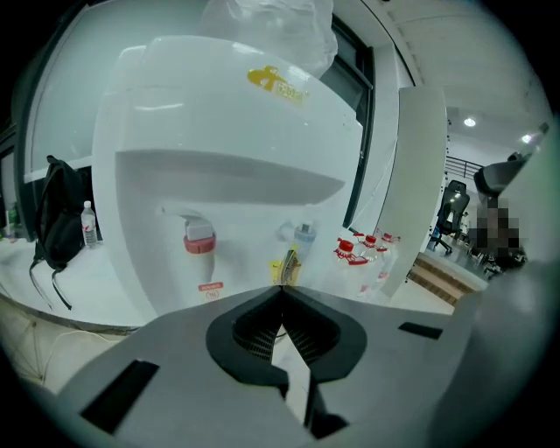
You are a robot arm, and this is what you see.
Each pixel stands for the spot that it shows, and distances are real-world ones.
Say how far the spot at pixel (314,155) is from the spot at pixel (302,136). Just about 0.028 metres.
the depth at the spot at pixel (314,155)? It's about 0.147 metres away.
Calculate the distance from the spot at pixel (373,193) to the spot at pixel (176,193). I get 1.416 metres.
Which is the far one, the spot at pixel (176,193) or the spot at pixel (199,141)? The spot at pixel (176,193).
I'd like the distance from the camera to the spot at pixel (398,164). Estimated at 0.877 metres.
